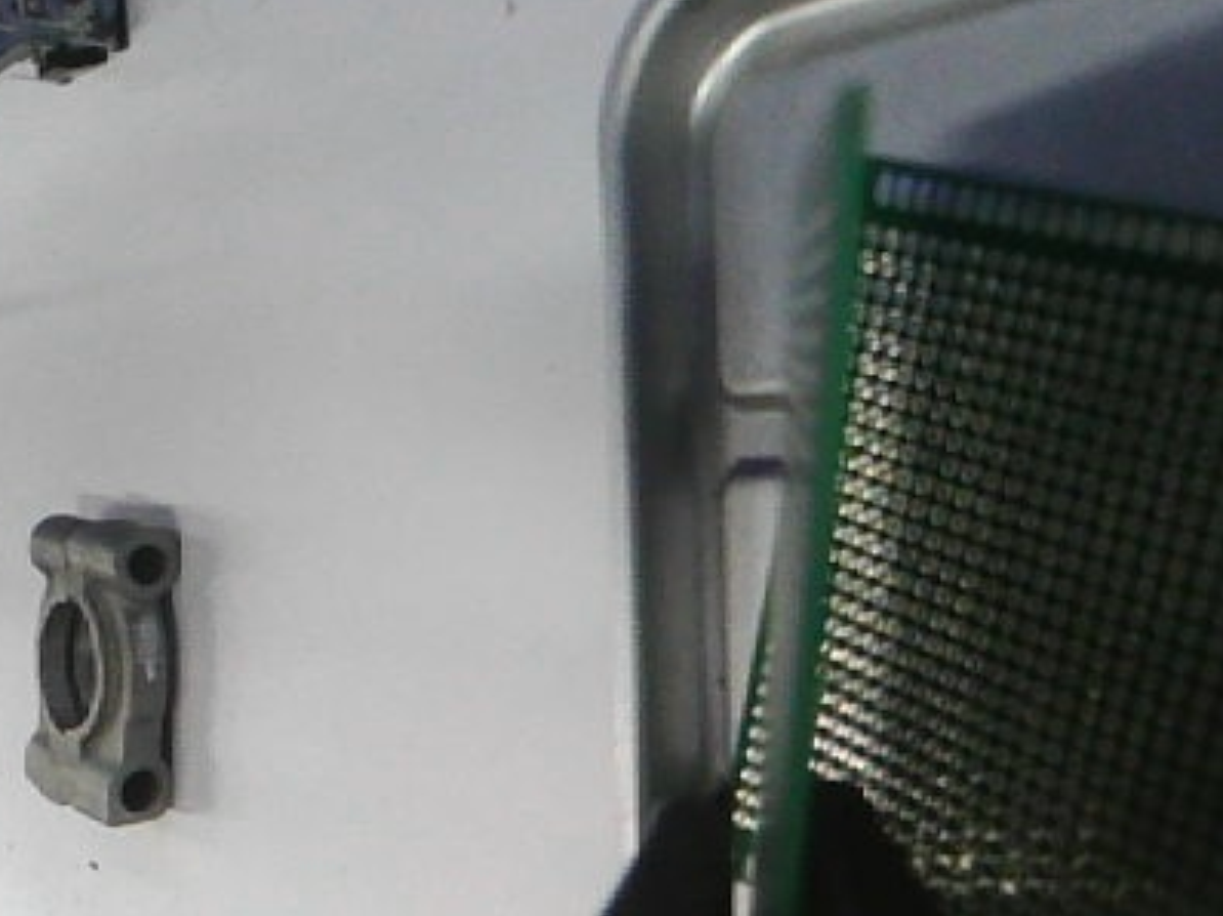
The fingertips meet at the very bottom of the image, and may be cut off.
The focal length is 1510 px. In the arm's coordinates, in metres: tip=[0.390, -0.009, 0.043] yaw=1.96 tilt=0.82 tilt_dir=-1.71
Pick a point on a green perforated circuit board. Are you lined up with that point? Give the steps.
Green perforated circuit board: pixel (1110, 588)
Going straight down, the gripper lands at: (1042, 825)
Offset right in the picture ≈ 0.008 m
Offset up in the picture ≈ 0.023 m
Picture right, in the arm's axes = (cos(yaw), sin(yaw)) = (cos(1.96), sin(1.96)) = (-0.379, 0.925)
Picture up, in the arm's axes = (-sin(yaw), cos(yaw)) = (-0.925, -0.379)
Move = offset right × picture right + offset up × picture up = 0.008 × (-0.379, 0.925) + 0.023 × (-0.925, -0.379) = (-0.024, -0.001) m
Target = tip + move = (0.390, -0.009) + (-0.024, -0.001) = (0.366, -0.010) m
Length of the move = √((-0.024)² + (-0.001)²) = 0.024 m
Lined up (within 0.02 m)? 0.024 ≥ 0.02, so no
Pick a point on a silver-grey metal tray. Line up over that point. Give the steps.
Silver-grey metal tray: pixel (683, 250)
Going straight down, the gripper lands at: (1042, 825)
Offset right in the picture ≈ -0.044 m
Offset up in the picture ≈ 0.061 m
Picture right, in the arm's axes = (cos(yaw), sin(yaw)) = (cos(1.96), sin(1.96)) = (-0.379, 0.925)
Picture up, in the arm's axes = (-sin(yaw), cos(yaw)) = (-0.925, -0.379)
Move = offset right × picture right + offset up × picture up = -0.044 × (-0.379, 0.925) + 0.061 × (-0.925, -0.379) = (-0.040, -0.064) m
Target = tip + move = (0.390, -0.009) + (-0.040, -0.064) = (0.350, -0.073) m
Length of the move = √((-0.040)² + (-0.064)²) = 0.075 m
Lined up before the move (within 0.02 m)? 0.075 ≥ 0.02, so no
